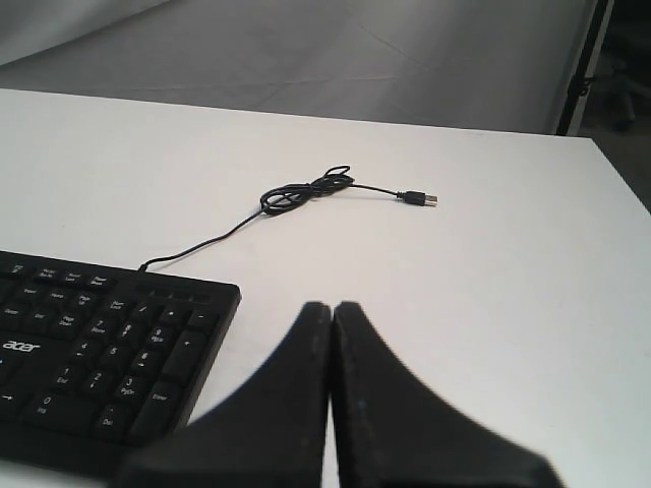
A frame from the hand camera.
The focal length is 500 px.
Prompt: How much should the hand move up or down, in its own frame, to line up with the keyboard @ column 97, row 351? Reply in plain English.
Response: The TCP, moving up or down in the gripper's frame to center on the keyboard @ column 97, row 351, needs to go 3.6 inches down.

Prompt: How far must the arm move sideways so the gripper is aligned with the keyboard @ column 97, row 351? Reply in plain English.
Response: The TCP must translate sideways to align with the keyboard @ column 97, row 351, by 5.0 inches left.

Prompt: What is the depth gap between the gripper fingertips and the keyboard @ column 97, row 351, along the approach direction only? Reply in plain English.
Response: Measured along the approach axis, the fingertips are short of the keyboard @ column 97, row 351 by 5.5 inches.

